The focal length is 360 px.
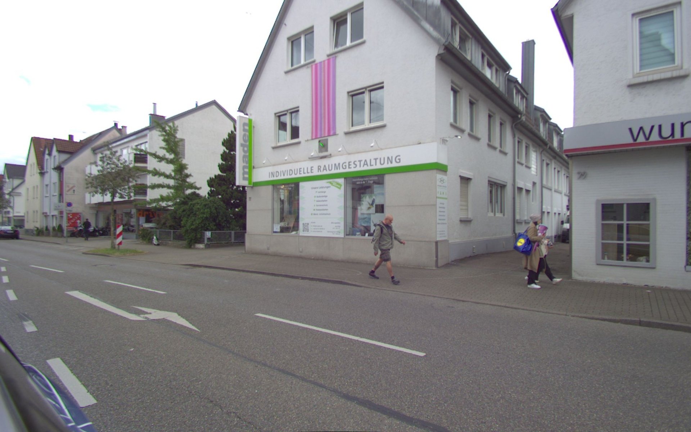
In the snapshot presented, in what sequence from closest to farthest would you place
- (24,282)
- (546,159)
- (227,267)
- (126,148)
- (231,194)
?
(24,282), (227,267), (231,194), (546,159), (126,148)

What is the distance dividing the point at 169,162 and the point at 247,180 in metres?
13.8

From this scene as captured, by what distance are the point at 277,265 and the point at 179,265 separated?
4.07 metres

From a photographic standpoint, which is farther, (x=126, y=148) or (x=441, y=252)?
(x=126, y=148)

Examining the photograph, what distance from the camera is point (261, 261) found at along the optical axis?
13.9 m

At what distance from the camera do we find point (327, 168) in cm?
1380

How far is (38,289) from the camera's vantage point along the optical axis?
8.34 meters

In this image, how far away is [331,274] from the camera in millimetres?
10457

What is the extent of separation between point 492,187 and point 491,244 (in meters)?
2.80

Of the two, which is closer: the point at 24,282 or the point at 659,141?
the point at 659,141

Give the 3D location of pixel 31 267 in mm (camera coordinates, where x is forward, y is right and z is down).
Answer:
(13022, -11182, 1844)

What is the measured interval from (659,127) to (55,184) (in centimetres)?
5077

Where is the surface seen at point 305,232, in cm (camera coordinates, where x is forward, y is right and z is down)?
(1457, -143, 71)

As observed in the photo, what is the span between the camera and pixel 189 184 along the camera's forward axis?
90.1 ft

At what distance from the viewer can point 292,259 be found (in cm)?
1436

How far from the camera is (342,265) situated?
12311mm

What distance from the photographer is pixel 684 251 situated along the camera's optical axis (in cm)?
749

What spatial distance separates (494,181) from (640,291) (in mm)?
8850

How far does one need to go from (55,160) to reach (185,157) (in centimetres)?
1994

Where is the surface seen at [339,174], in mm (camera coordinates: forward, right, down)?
(13401, -11, -1453)

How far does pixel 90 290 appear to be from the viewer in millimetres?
8162

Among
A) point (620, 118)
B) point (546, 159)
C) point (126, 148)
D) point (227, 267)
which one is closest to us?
point (620, 118)
